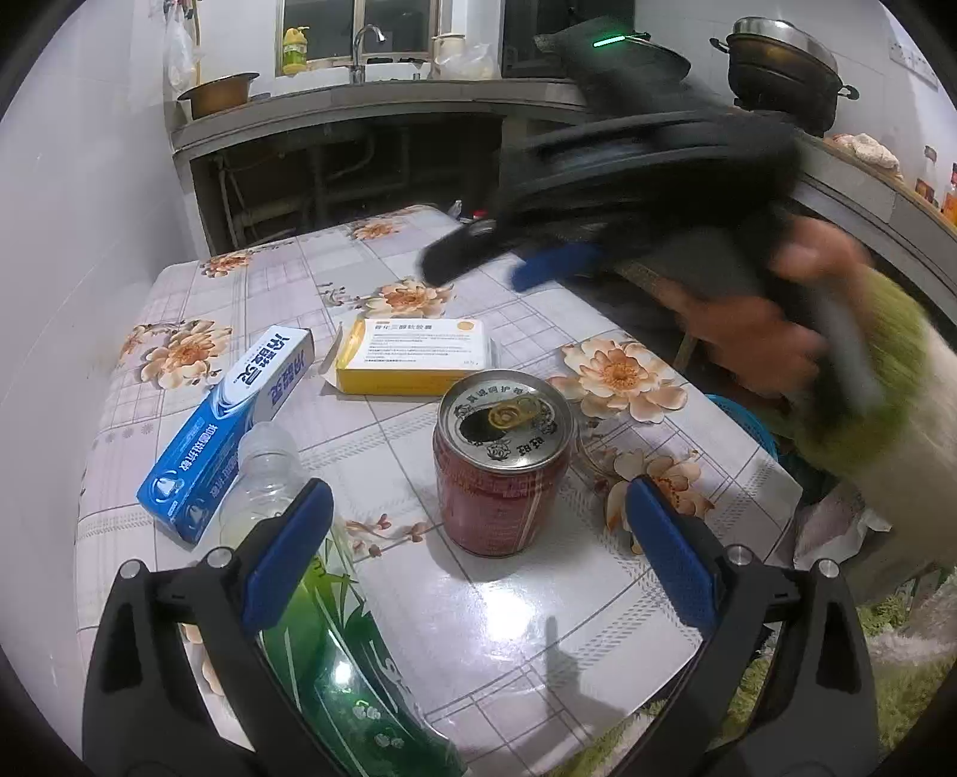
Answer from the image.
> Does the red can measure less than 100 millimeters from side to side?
Yes
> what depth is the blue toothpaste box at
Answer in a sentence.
Relative to the camera, the blue toothpaste box sits at a depth of 168 millimeters.
